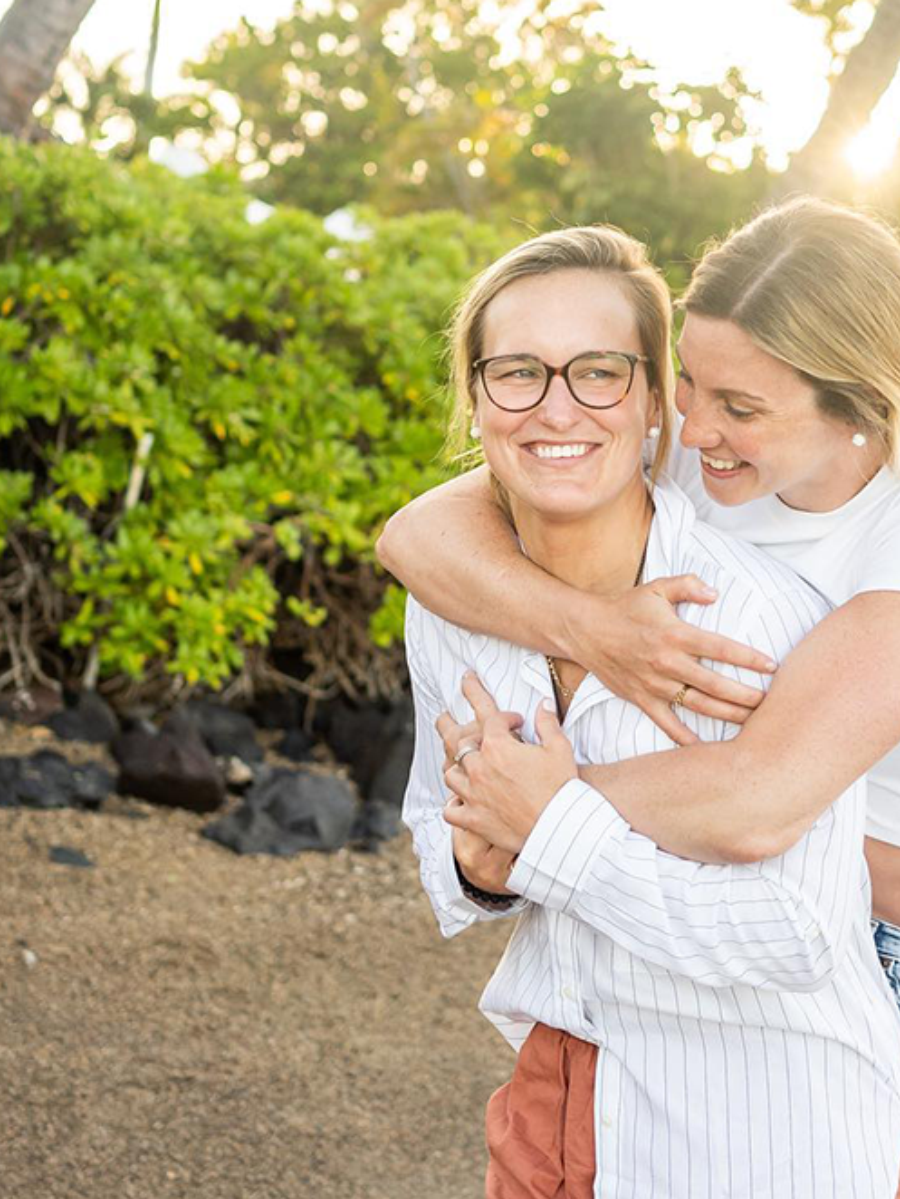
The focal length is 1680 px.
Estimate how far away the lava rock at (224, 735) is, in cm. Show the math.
Edges: (185, 702), (261, 761)
Actual size: about 38.1 cm
Size in the image = sqrt((261 - 185)^2 + (761 - 702)^2) = 96 px
Distance from the camera = focal length * actual size / size in the image = 1680 * 38.1 / 96 = 666.8 cm
